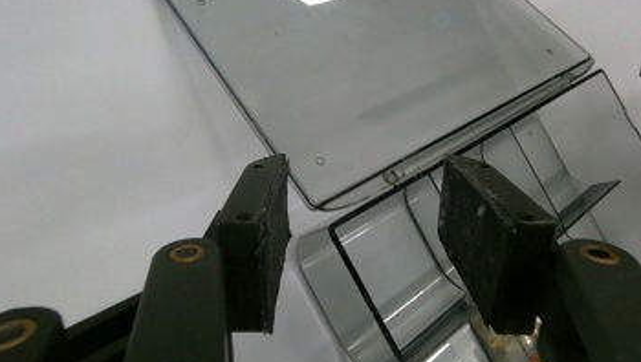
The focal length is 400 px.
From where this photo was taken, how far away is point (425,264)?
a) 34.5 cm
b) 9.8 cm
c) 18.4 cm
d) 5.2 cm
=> c
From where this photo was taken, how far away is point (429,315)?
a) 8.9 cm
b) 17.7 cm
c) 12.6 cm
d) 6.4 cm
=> b
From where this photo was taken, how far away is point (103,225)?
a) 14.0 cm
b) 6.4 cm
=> a
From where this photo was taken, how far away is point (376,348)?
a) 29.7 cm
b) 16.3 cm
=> b
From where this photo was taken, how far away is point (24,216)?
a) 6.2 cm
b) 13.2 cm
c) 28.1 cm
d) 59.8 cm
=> b
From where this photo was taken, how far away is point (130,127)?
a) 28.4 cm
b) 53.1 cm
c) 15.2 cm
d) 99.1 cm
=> c
